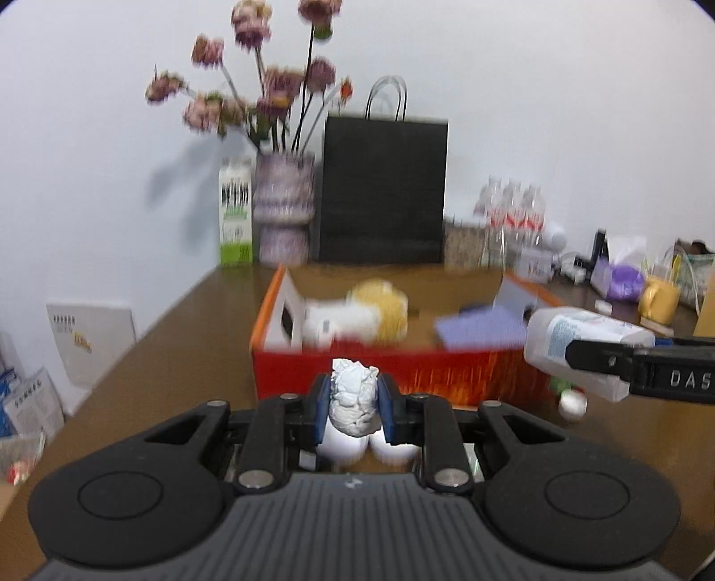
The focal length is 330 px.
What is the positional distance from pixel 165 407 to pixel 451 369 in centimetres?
25.0

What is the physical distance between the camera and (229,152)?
0.708m

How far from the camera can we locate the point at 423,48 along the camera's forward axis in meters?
0.632

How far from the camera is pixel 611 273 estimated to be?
0.596m

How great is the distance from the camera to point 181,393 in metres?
0.278

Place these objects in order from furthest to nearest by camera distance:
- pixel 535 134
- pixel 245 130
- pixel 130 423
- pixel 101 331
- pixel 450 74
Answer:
pixel 101 331 > pixel 535 134 > pixel 450 74 > pixel 245 130 > pixel 130 423

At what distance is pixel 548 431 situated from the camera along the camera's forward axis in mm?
73

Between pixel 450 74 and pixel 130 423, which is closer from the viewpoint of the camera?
pixel 130 423

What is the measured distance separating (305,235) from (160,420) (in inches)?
20.87

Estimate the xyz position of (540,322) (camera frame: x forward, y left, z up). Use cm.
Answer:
(20.1, -12.5, -1.5)

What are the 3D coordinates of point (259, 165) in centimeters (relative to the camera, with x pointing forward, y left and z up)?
(62.8, 19.6, 27.5)

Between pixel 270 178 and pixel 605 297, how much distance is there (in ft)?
2.558

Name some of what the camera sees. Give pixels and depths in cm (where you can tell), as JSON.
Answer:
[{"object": "yellow mug", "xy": [657, 299]}, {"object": "crumpled white paper ball", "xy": [354, 395], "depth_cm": 12.6}, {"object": "red-and-orange cardboard box", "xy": [402, 370], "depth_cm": 24.1}]

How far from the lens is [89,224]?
73.4cm

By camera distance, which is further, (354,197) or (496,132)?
(496,132)

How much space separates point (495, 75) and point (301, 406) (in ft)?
2.958

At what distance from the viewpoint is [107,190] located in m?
0.708

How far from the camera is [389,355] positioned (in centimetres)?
23.5
